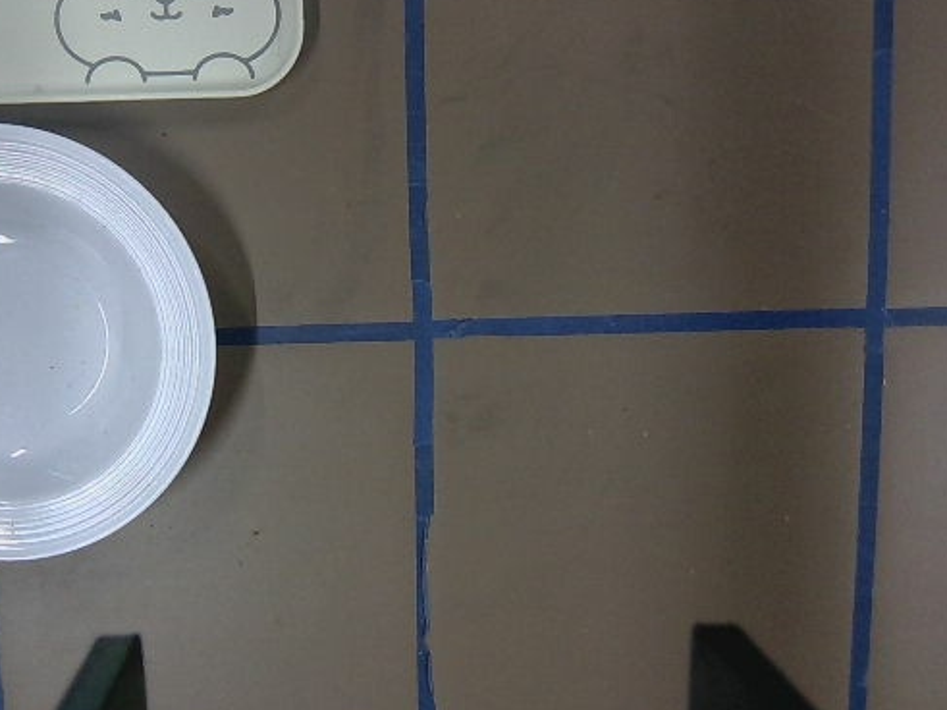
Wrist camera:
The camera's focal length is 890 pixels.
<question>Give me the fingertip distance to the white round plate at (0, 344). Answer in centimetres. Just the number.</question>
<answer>37.8</answer>
